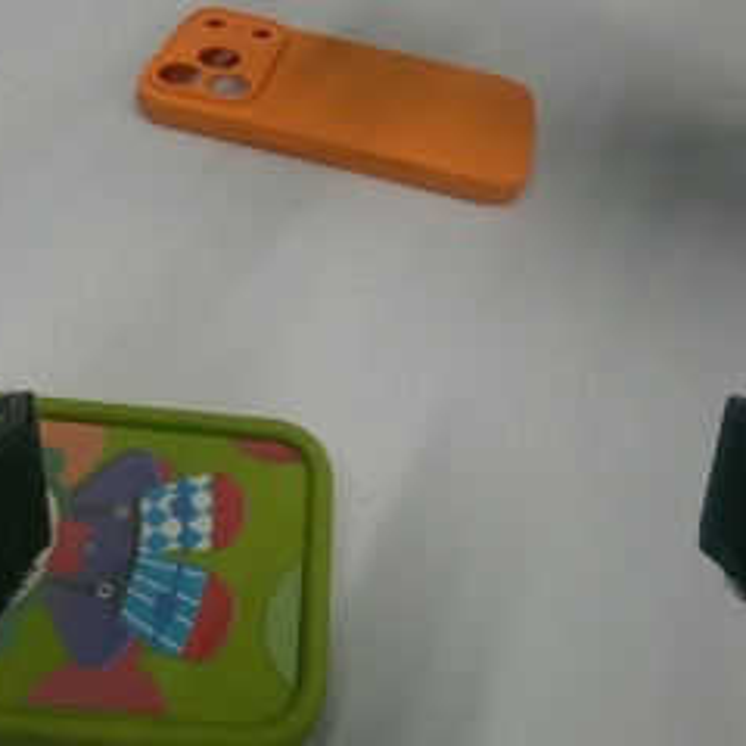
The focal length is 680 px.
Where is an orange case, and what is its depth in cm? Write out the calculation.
Pixel: (340, 101)
Opposite edges: (153, 56), (533, 150)
Size in pixels = sqrt((533 - 153)^2 + (150 - 56)^2) = 391 px
Physical size ≈ 15.2 cm
Distance = focal length * physical size / size in pixels = 680 * 15.2 / 391 = 26.4 cm
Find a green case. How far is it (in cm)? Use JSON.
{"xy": [169, 573], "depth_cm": 14.5}
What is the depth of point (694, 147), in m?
0.29
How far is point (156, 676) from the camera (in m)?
0.13
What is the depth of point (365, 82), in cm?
27.4
